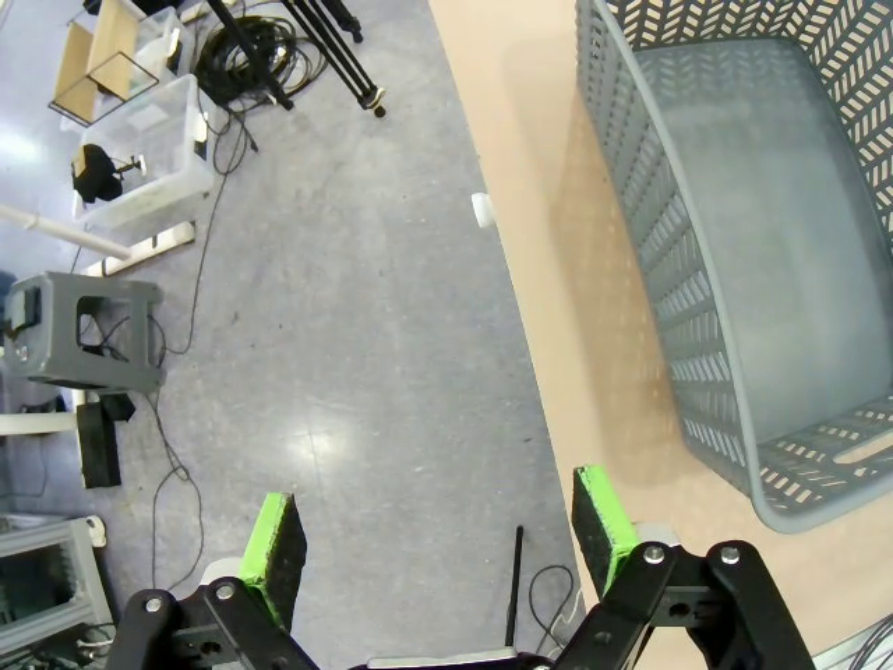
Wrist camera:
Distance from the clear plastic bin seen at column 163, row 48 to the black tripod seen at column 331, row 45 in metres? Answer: 0.878
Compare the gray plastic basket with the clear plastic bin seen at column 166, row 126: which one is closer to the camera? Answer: gray plastic basket
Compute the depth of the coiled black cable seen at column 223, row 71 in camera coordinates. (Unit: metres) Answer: 1.393
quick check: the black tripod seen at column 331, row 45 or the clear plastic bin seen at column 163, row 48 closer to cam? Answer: black tripod
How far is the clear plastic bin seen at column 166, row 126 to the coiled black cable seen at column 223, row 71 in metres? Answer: 0.271
